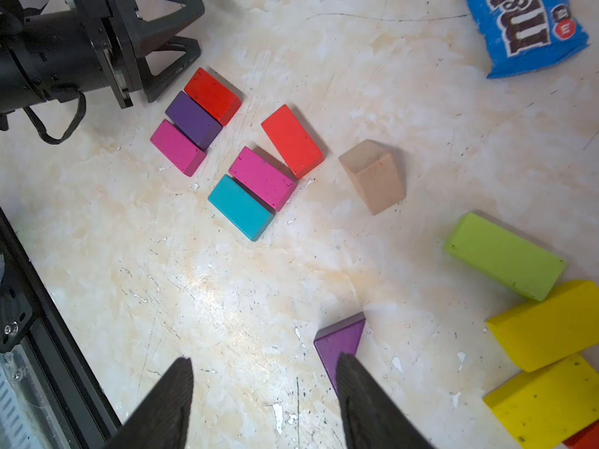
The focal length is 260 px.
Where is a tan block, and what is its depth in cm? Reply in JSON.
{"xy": [371, 166], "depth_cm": 19.7}
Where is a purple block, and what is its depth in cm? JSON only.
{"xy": [193, 121], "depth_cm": 26.8}
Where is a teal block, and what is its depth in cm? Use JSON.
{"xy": [247, 214], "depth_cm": 23.7}
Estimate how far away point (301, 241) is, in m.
0.234
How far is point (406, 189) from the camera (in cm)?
21.5
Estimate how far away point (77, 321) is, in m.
0.298
